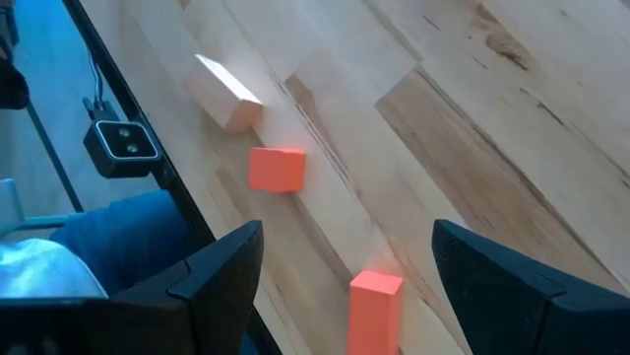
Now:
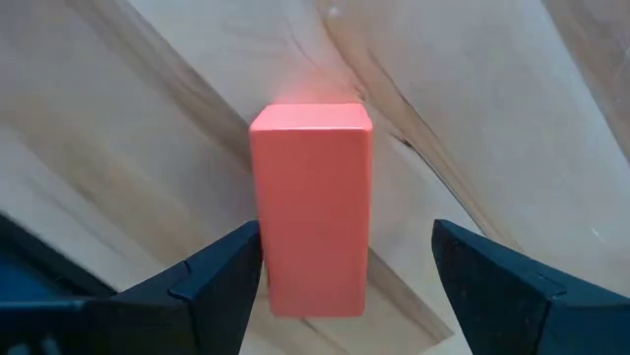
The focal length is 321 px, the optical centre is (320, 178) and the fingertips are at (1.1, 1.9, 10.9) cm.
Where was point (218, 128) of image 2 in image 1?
[340, 276]
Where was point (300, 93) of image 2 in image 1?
[375, 267]
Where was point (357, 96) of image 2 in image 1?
[400, 273]
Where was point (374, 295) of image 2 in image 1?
out of view
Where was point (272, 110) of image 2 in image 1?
[362, 274]
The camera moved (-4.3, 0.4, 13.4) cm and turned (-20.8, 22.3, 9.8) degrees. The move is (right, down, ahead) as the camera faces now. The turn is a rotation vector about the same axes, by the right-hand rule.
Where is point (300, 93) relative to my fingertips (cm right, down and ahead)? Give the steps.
Same point in image 1: (375, 267)
Lens distortion: small
With the camera's turn undone = (375, 267) rotated by (20.8, -22.3, -9.8) degrees = (252, 148)
Parallax in y = 148 − 93 = 55 px
Pixels from centre = 148 − 178 = -30 px
Depth = (focal length × move down − pixels from centre × move ahead) / parallax = (321 × 0.4 − (-30) × 13.4) / 55 = (128.4 − (-402)) / 55 = 530.4 / 55 = 9.6 cm
Right of the camera = (x − centre x) × depth / focal length = (300 − 320) × 9.6 / 321 = -0.6 cm
Down from the camera = (y − centre y) × depth / focal length = (93 − 178) × 9.6 / 321 = -2.5 cm
From the fingertips = (right, down, depth) − fingertips = (-0.6, -2.5, 9.6) − (1.1, 1.9, 10.9) = (-1.7, -4.4, -1.3) cm
Between the fingers? no
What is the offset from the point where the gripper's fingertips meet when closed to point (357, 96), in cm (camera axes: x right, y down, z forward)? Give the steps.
Same point in image 1: (400, 273)
Lens distortion: small
With the camera's turn undone = (400, 273) rotated by (20.8, -22.3, -9.8) degrees = (276, 149)
Parallax in x = 276 − 357 = -81 px
Pixels from centre = 276 − 320 = -44 px
Depth = (focal length × move right − pixels from centre × move ahead) / parallax = (321 × (-4.3) − (-44) × 13.4) / (-81) = (-1380.3 − (-589.6)) / (-81) = -790.7 / (-81) = 9.8 cm
Right of the camera = (x − centre x) × depth / focal length = (357 − 320) × 9.8 / 321 = 1.1 cm
Down from the camera = (y − centre y) × depth / focal length = (96 − 178) × 9.8 / 321 = -2.5 cm
From the fingertips = (right, down, depth) − fingertips = (1.1, -2.5, 9.8) − (1.1, 1.9, 10.9) = (0.0, -4.4, -1.1) cm
Between the fingers? no
